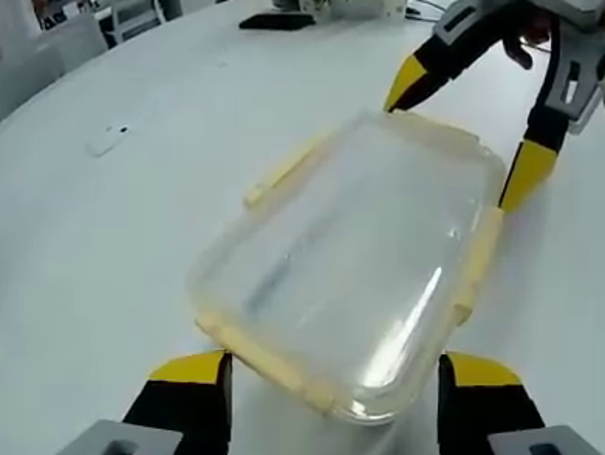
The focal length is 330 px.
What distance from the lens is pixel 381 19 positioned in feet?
1.996

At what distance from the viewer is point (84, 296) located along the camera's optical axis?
0.700ft

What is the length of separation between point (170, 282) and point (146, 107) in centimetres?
31.0

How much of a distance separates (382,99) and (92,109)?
0.464 metres

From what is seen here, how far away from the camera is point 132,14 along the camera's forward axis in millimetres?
2220

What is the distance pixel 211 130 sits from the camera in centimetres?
34.3

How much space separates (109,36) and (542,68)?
318.9 cm

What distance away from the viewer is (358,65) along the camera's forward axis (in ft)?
1.416

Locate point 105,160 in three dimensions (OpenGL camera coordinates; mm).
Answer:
(-234, 74, -332)

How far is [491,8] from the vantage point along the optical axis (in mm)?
145

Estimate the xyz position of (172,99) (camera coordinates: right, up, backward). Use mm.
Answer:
(-187, 175, -413)

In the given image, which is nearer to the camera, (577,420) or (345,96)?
(577,420)

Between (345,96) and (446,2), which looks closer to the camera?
(345,96)

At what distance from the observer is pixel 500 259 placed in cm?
20.4

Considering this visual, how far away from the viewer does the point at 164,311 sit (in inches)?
8.01

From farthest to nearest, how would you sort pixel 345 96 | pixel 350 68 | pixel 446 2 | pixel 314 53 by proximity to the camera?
pixel 446 2 → pixel 314 53 → pixel 350 68 → pixel 345 96

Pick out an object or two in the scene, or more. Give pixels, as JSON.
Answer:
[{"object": "clear plastic food container", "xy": [342, 265]}, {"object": "white table", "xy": [48, 271]}]

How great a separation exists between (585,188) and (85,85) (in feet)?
2.817
